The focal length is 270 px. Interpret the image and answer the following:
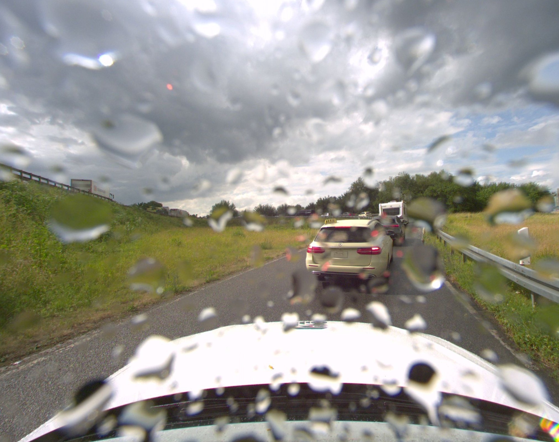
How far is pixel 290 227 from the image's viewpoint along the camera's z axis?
31.6 m

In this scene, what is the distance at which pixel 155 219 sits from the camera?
166ft

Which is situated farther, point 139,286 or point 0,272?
point 139,286

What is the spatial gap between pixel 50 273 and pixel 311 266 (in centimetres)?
700

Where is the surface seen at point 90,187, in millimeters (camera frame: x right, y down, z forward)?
(-27263, -4847, 41777)

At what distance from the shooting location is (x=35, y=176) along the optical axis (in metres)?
27.4

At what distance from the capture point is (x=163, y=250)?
1305cm

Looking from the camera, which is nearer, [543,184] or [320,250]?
[320,250]

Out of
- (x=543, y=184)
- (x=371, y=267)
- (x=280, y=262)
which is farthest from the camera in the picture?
(x=543, y=184)

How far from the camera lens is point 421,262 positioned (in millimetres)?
8197

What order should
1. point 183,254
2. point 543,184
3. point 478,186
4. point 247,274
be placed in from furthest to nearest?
point 478,186 > point 543,184 > point 183,254 > point 247,274

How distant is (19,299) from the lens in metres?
5.53

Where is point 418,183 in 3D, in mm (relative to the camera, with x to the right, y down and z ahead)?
(36598, -9575, 67371)

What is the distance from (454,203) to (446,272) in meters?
63.4

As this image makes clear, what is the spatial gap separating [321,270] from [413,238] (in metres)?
12.2

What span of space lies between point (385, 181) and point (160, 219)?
59.6 metres

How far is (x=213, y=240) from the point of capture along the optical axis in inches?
794

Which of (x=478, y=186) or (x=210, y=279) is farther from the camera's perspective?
(x=478, y=186)

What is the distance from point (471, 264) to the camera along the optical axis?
261 inches

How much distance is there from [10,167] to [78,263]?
75.8ft

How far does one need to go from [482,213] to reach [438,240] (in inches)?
1847

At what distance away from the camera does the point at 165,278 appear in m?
8.36

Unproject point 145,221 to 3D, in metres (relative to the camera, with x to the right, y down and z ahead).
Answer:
(-19.39, 0.05, 41.57)
